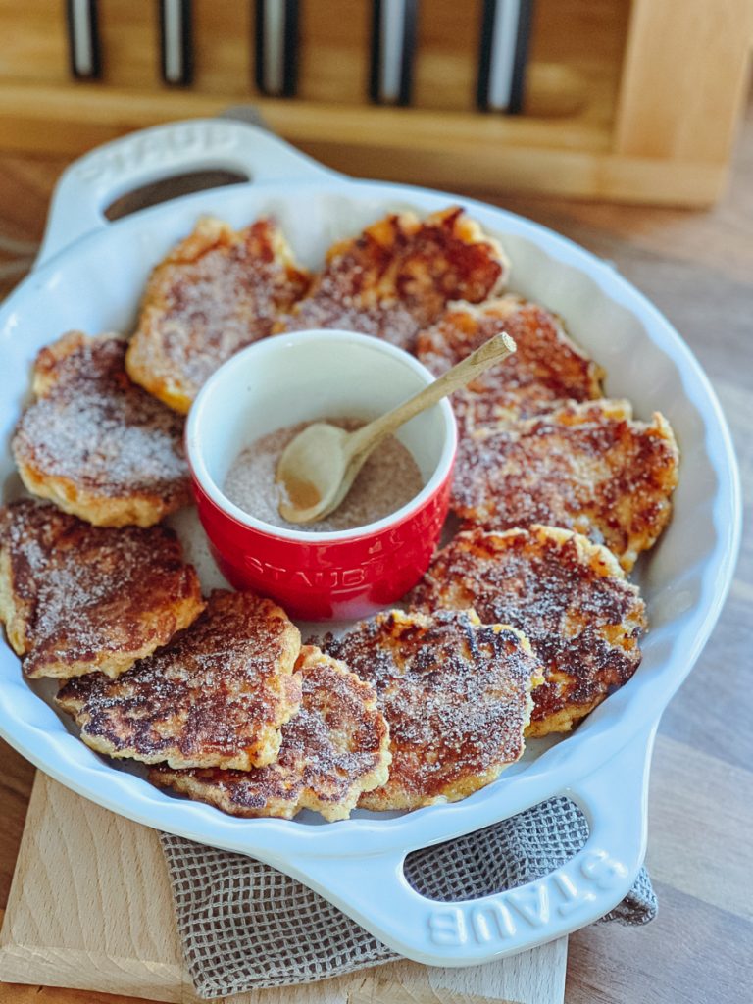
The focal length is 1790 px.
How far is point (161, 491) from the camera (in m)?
0.61
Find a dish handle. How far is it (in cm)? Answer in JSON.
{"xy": [508, 907], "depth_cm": 52.7}
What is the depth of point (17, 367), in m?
0.64
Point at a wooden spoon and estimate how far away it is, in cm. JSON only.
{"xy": [346, 452], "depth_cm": 59.5}
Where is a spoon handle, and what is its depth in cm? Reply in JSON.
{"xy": [434, 390], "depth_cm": 57.5}
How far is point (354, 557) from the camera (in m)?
0.57
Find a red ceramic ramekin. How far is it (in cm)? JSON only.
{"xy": [312, 396], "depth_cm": 62.3}
